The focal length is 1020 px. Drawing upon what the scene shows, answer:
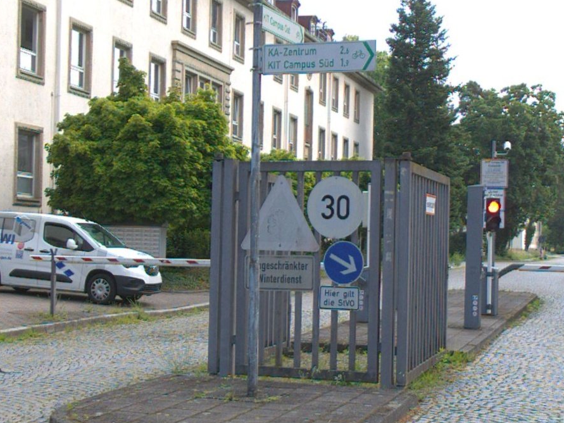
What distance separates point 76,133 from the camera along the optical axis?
2659 cm

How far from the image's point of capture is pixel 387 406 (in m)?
8.40

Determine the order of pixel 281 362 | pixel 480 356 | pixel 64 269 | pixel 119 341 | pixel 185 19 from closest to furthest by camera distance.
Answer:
pixel 281 362, pixel 480 356, pixel 119 341, pixel 64 269, pixel 185 19

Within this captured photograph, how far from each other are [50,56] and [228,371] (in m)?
22.5

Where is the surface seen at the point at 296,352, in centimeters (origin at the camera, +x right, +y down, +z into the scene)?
(18, 170, 1293)

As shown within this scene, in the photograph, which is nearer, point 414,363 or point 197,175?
point 414,363

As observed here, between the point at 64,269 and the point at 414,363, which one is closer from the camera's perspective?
the point at 414,363

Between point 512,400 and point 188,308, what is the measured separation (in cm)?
1428

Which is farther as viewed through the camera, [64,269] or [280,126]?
[280,126]

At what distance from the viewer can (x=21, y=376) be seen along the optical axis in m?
11.1

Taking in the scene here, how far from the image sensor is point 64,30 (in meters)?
31.9

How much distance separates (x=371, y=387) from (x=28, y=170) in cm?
2308

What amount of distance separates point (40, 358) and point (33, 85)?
738 inches

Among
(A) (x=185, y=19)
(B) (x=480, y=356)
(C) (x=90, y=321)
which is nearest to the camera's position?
(B) (x=480, y=356)

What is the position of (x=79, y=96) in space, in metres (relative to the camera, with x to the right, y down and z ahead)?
(-6.49, -3.51, 32.81)

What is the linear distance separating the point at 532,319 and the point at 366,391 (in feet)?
38.1

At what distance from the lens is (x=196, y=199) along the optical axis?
27.1m

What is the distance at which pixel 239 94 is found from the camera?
47.3 m

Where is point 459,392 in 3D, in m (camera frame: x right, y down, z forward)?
(1.77, 1.72, 10.16)

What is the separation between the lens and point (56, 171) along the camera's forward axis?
103ft

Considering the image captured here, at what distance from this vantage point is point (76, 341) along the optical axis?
1552 cm

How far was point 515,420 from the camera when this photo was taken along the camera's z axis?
28.6ft

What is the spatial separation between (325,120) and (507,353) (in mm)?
48755
